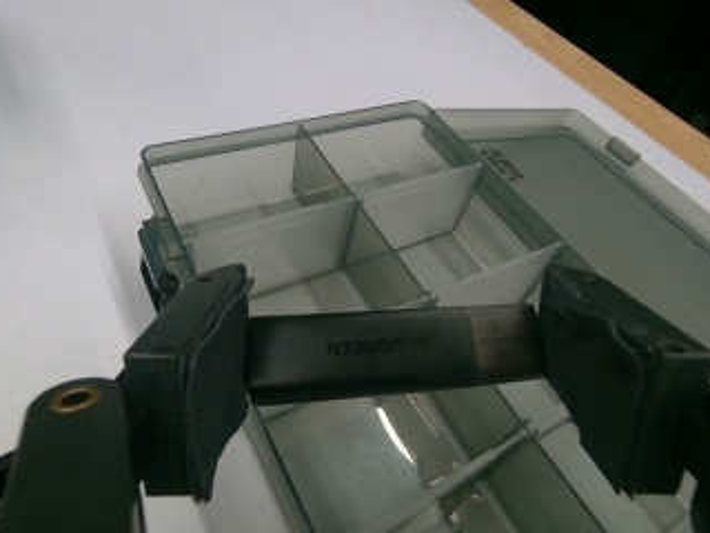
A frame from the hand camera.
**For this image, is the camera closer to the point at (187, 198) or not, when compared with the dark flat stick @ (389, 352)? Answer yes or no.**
No.

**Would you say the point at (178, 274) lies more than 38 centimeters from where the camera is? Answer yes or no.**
No.

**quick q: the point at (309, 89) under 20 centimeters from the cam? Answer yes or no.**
No.

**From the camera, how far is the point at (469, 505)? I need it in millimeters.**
155 millimeters.

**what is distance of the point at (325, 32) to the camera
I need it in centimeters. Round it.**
Somewhere near 35 centimeters.

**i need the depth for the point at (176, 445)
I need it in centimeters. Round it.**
I'd say 6 centimeters.

